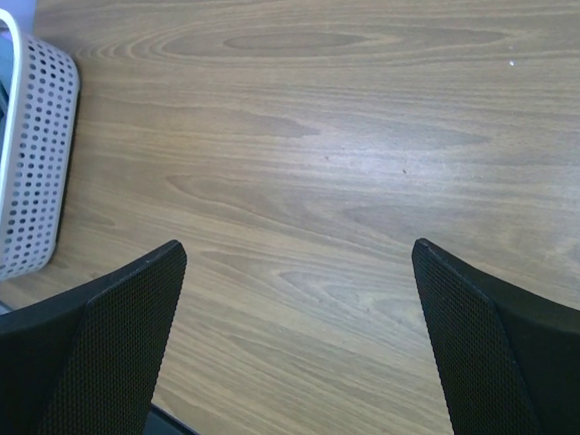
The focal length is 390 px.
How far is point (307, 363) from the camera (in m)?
0.33
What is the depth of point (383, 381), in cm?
30.1
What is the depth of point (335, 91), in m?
0.33
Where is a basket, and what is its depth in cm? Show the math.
Pixel: (34, 154)
Edge pixels: (34, 37), (34, 271)
Span in the image = 271 - 37 = 234 px
True span ≈ 29.3 cm
Depth = focal length * true span / span in the image = 390 * 29.3 / 234 = 48.8 cm
